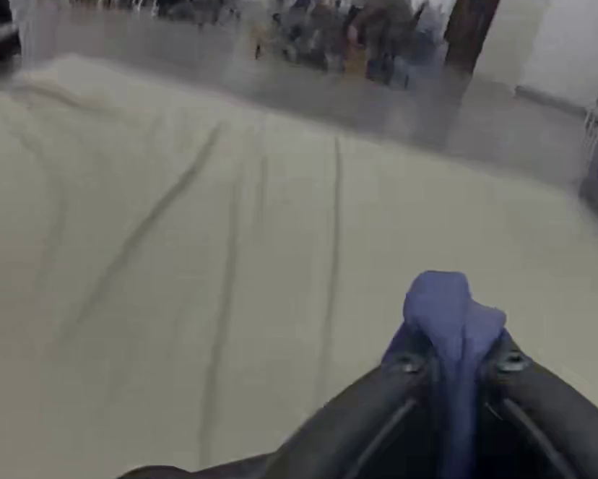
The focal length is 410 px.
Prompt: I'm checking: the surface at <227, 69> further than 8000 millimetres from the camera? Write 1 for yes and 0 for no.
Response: 0

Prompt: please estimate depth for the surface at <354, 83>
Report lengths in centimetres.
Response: Maybe 390.3 centimetres.

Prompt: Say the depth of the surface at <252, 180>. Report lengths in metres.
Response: I'd estimate 0.939 metres.

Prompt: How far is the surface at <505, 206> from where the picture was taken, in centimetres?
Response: The surface at <505, 206> sits about 109.7 centimetres away.

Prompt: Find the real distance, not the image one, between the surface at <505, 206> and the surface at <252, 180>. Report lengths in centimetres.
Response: roughly 72.7 centimetres

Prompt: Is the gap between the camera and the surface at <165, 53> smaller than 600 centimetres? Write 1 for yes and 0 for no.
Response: 1

